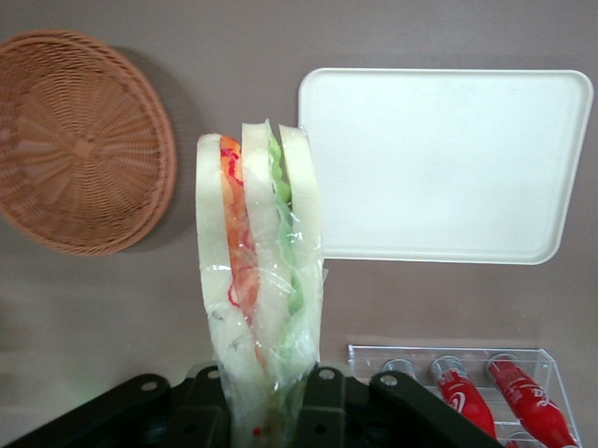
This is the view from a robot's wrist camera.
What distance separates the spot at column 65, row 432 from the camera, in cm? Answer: 9.0cm or so.
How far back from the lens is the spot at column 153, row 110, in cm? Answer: Roughly 45.3cm from the viewpoint.
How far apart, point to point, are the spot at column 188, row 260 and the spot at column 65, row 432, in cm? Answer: The distance is about 49.5cm.
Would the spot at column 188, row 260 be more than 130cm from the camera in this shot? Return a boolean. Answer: False
